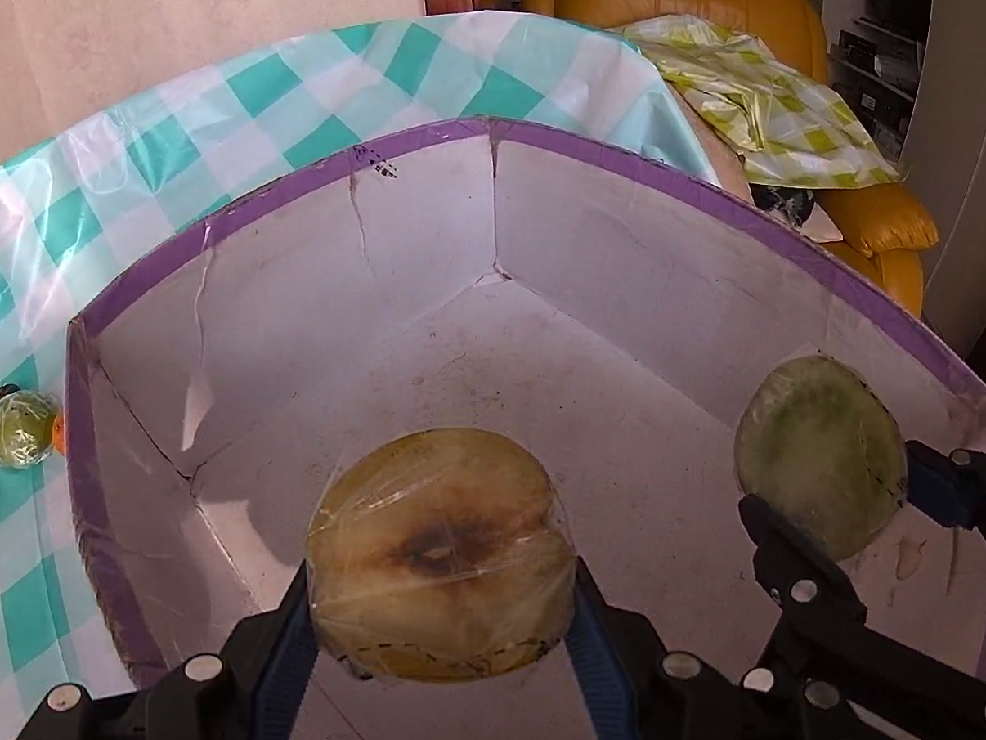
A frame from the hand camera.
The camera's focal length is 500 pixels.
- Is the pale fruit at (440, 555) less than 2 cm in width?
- no
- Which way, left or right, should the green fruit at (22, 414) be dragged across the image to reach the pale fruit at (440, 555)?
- right
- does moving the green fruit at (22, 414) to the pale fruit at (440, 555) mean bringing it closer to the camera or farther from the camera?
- closer
